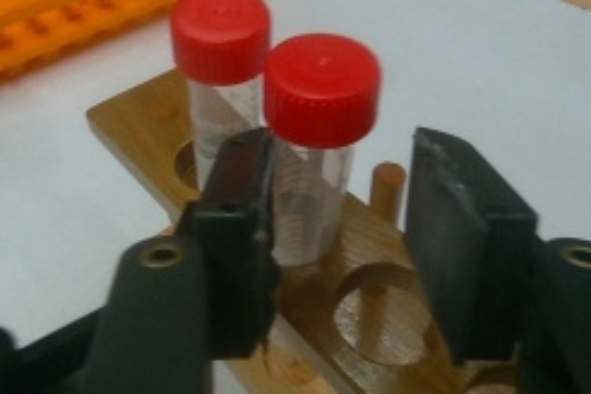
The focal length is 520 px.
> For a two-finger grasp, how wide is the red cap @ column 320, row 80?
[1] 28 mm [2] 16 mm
[2] 16 mm
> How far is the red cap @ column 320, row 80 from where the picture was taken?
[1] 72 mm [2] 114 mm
[1] 72 mm
